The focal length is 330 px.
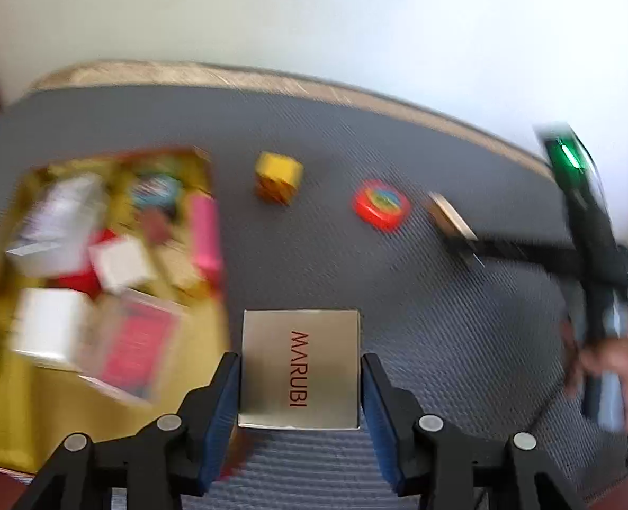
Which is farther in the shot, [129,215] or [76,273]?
[129,215]

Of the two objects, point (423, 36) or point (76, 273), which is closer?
point (76, 273)

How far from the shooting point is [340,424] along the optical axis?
9.9 cm

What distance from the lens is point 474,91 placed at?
1.573ft

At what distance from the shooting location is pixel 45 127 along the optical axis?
0.31 m

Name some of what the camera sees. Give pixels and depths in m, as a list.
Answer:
- gold bar (451, 221): 0.294 m
- cube (279, 176): 0.276 m
- flat silver MARUBI box (300, 369): 0.107 m
- tape measure (381, 205): 0.296 m

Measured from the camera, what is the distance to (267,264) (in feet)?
0.83

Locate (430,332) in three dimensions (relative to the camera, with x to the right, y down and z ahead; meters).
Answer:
(0.096, 0.062, 0.248)

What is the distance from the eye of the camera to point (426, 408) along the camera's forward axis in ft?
0.69

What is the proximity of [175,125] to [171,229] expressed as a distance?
18.8 centimetres

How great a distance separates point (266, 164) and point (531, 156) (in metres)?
0.58

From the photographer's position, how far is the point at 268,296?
0.24 m

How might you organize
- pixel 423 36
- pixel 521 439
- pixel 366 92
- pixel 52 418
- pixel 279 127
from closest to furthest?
pixel 521 439 → pixel 52 418 → pixel 279 127 → pixel 423 36 → pixel 366 92

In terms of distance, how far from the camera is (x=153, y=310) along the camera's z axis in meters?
0.20

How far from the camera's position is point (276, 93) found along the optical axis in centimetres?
42.8

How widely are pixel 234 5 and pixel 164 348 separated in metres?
0.50

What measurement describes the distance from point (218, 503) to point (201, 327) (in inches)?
4.75

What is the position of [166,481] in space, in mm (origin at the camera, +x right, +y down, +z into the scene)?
(-32, 50, 53)
